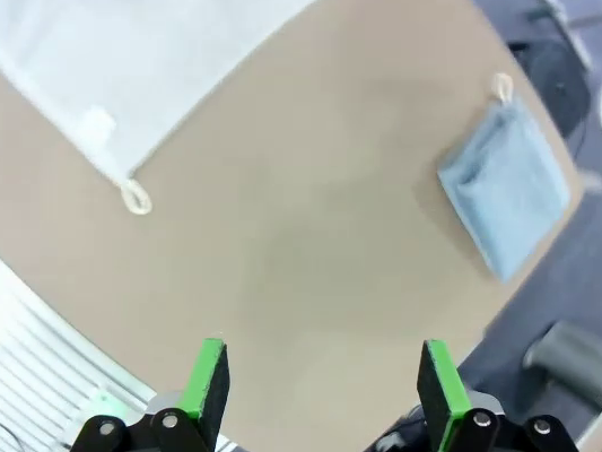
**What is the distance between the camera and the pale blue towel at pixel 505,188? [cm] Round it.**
45

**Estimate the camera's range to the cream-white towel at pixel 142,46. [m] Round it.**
0.36

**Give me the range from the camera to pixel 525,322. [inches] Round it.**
66

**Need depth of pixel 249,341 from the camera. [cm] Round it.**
43

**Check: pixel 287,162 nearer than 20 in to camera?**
yes

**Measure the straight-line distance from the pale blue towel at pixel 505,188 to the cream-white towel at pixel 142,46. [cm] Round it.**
43

